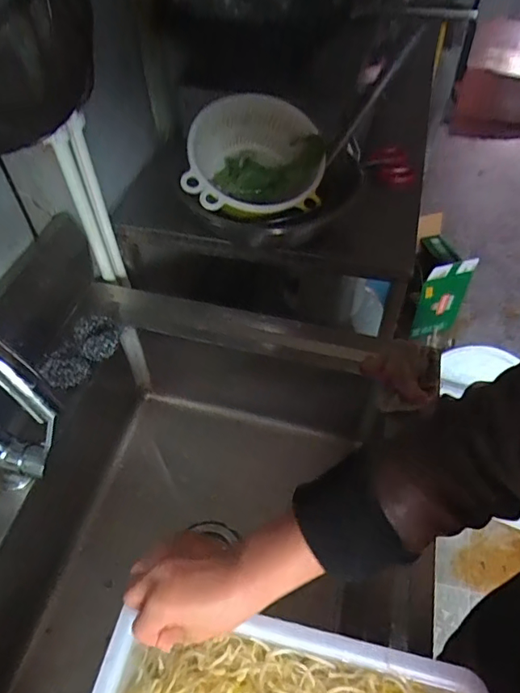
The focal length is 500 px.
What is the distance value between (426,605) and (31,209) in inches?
30.09

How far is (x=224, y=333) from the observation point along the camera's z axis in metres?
0.741

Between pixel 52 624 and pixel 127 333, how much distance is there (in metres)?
0.409

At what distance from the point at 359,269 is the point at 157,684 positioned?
23.32 inches

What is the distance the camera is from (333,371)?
28.26 inches

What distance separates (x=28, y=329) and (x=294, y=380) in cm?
37.6

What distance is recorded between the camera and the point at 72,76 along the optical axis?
1.896ft

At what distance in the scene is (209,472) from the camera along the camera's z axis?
0.815m

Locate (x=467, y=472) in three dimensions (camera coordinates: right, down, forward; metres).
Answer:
(0.142, 0.086, 0.339)

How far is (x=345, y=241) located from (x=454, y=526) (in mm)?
453

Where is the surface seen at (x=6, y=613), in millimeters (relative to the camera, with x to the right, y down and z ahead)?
(-325, 342, 636)

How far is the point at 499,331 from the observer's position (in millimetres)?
1801

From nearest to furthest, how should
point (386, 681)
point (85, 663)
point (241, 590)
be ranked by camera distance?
point (241, 590)
point (386, 681)
point (85, 663)

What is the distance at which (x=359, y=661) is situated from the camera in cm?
41.8

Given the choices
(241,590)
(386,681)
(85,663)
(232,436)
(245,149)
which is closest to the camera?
(241,590)

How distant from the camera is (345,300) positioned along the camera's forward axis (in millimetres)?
1058

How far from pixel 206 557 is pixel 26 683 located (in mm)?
408

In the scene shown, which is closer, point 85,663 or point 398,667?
point 398,667

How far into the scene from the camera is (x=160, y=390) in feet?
2.894

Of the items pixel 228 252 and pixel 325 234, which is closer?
pixel 325 234

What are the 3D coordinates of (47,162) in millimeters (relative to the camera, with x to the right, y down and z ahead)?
(-274, -237, 640)

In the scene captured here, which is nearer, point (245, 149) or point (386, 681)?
point (386, 681)

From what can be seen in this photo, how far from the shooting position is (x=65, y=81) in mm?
577
